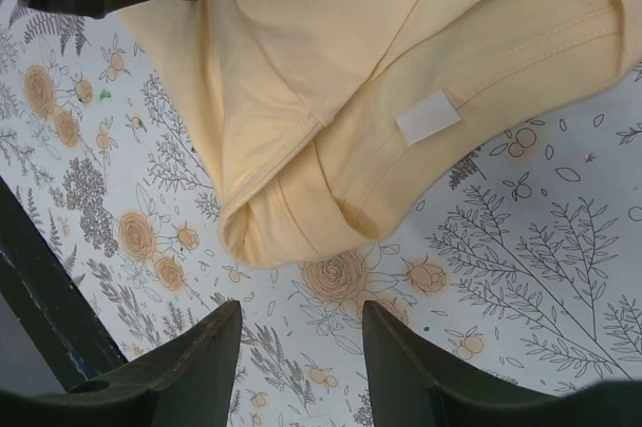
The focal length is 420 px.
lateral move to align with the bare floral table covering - Right by 10 cm
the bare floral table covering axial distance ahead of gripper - 5 cm
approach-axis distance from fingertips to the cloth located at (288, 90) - 11 cm
